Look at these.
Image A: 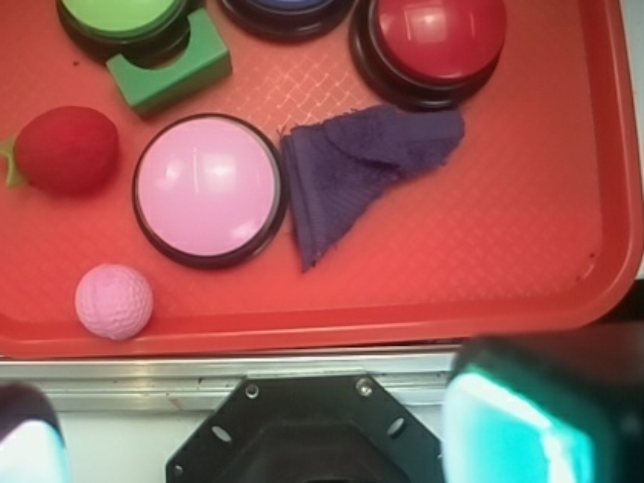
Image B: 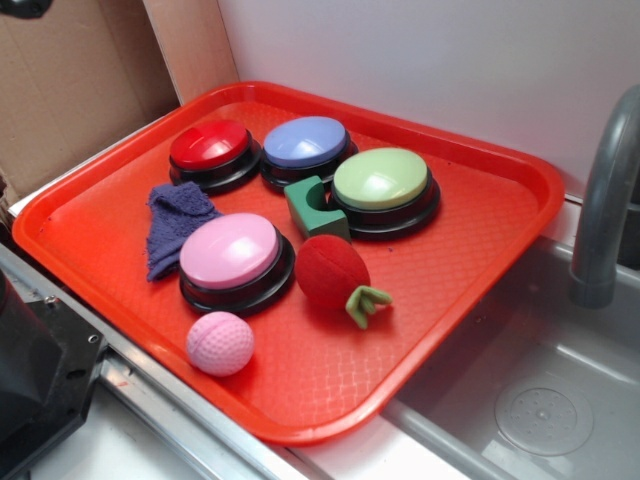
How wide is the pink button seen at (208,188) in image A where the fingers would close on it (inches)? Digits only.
3.1
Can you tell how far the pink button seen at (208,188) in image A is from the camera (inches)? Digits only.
10.3
